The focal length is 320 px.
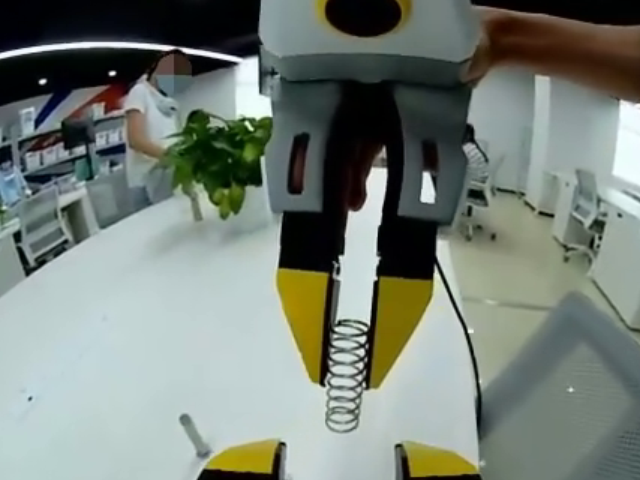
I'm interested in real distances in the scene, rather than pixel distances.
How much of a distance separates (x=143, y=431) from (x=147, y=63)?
6885mm

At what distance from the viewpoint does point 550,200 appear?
3662mm

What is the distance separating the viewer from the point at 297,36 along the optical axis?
95 millimetres

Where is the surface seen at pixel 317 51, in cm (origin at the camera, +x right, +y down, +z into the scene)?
(-0.3, -6.9, 10.2)

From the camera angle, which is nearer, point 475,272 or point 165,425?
point 165,425

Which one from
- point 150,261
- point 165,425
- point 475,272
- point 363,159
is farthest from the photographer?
point 475,272

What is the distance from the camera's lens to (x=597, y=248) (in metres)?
2.142

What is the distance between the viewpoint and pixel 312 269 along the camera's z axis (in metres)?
0.118

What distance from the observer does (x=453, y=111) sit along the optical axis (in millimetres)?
114

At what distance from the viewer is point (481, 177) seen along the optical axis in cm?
262.8

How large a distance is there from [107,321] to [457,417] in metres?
0.561

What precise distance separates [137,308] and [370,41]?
561 mm

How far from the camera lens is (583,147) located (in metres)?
3.332

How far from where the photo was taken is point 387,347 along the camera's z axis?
4.34 inches

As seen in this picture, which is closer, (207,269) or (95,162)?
(207,269)

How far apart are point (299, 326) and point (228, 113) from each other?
6.386 metres

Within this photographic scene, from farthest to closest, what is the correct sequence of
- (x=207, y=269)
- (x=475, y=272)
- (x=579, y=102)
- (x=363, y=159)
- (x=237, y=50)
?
(x=237, y=50), (x=579, y=102), (x=475, y=272), (x=207, y=269), (x=363, y=159)

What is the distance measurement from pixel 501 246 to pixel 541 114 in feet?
8.464

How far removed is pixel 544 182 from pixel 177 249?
4.608 m

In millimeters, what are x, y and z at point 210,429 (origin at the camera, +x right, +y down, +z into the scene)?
(-118, 187, 268)

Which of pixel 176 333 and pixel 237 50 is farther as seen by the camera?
pixel 237 50

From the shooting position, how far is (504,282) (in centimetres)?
207.0

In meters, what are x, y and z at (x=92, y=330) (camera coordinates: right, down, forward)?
(-0.402, 0.133, 0.433)
